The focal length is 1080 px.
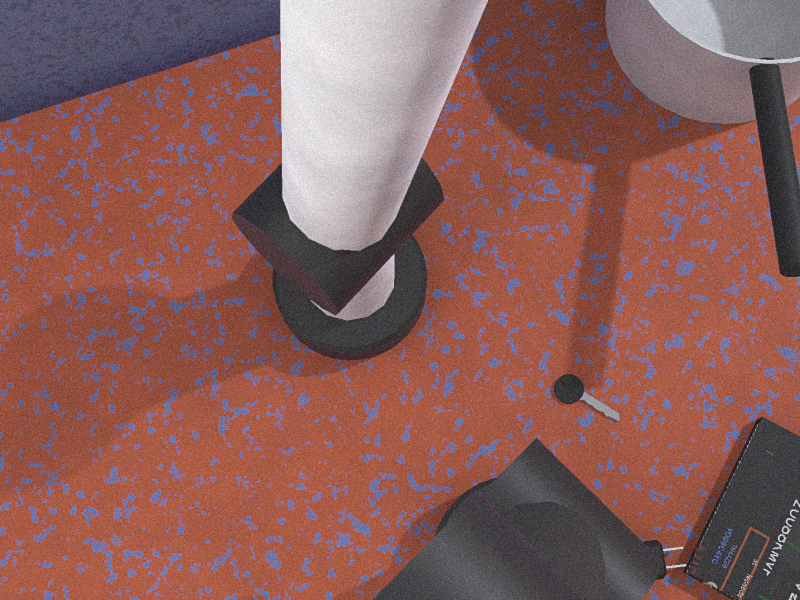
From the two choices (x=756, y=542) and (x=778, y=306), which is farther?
(x=778, y=306)

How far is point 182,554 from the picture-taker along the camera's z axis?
81.9 centimetres

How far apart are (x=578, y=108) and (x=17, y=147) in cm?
47.4

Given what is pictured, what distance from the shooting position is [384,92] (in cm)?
38.1

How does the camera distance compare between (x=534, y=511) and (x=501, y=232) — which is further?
(x=501, y=232)

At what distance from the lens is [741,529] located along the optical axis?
81.1cm

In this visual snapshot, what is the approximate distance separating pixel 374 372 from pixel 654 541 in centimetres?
24.9

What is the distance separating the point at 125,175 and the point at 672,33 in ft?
1.487

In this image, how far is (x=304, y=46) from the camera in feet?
1.220

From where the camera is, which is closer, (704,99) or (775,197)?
(775,197)

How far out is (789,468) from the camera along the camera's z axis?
0.822m

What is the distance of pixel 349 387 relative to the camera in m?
0.852

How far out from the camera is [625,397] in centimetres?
85.0

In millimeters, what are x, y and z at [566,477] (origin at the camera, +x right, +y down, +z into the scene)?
(95, 102, 617)

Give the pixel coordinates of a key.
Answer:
(577,393)

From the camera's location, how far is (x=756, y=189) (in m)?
0.894

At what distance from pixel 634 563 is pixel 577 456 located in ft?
0.807

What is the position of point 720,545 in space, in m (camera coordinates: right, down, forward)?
(0.240, 0.184, 0.808)
